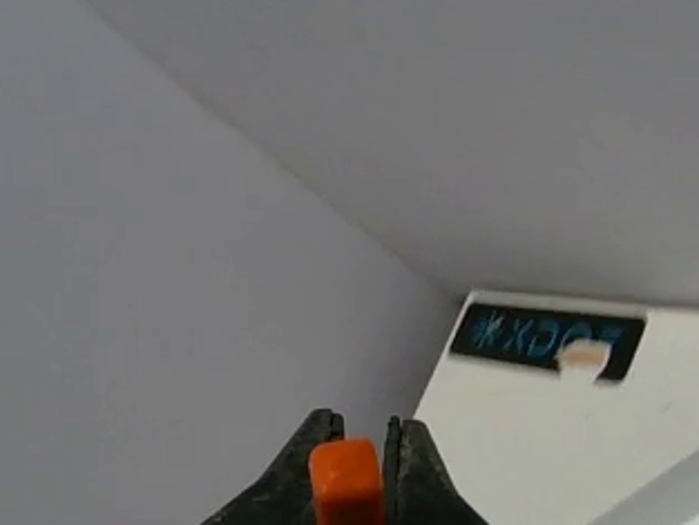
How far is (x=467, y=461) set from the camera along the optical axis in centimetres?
40.3

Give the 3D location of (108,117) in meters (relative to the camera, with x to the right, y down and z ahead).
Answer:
(-0.103, -0.062, 0.390)

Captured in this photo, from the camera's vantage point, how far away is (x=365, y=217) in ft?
1.49

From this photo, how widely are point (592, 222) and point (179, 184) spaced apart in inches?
7.31

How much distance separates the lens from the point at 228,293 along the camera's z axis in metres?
0.42

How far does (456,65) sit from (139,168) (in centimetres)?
16.4

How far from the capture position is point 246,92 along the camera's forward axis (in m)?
0.39

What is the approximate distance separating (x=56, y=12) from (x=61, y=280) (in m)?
0.11

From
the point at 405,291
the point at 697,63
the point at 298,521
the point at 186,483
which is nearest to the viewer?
the point at 298,521

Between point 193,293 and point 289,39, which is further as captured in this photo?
point 193,293

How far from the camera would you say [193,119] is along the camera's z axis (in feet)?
1.36

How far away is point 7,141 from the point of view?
36.6 centimetres

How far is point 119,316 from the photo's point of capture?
0.39 metres

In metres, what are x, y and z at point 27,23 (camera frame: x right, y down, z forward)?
(-0.129, -0.096, 0.369)

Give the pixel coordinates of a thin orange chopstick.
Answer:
(347, 470)

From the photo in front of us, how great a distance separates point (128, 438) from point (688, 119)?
0.27 meters

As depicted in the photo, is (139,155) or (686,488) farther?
(139,155)

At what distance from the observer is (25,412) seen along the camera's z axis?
37.1 centimetres
